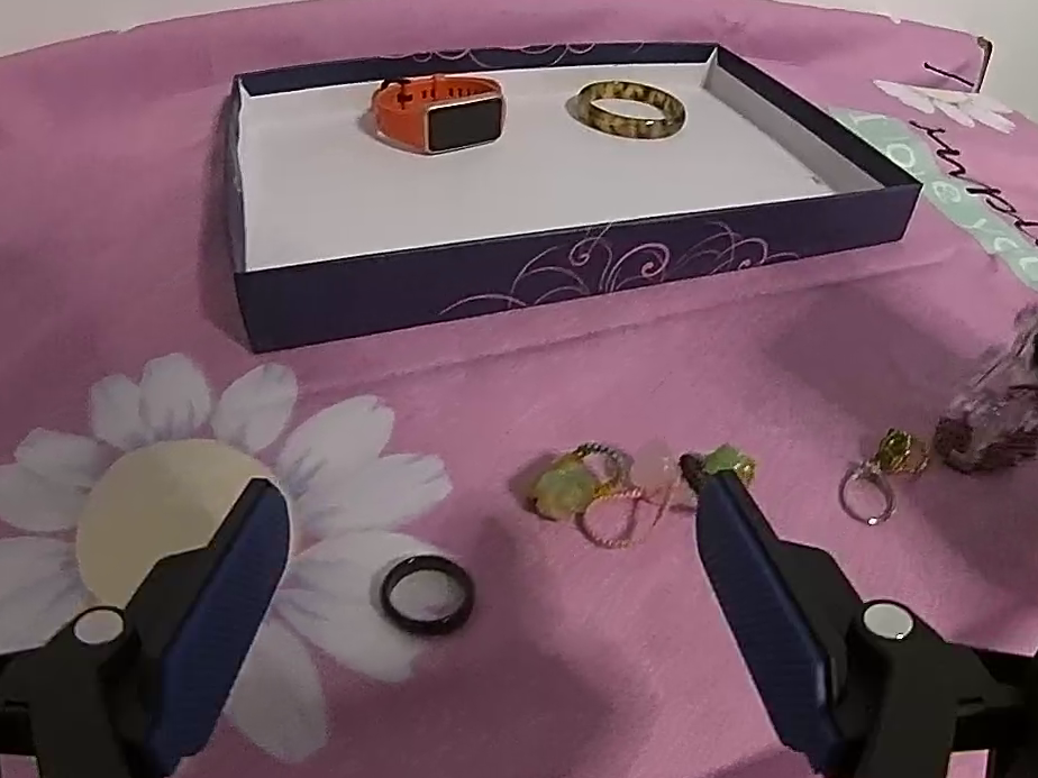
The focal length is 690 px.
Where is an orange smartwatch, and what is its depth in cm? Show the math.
Location: (437, 116)
Edges: (367, 113), (503, 113)
Size in the image = 503 − 367 = 136 px
Physical size ≈ 6.7 cm
Depth = focal length × physical size / size in the image = 690 × 6.7 / 136 = 34.0 cm
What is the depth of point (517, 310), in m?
0.24
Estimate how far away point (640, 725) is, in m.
0.13
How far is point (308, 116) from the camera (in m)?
0.35
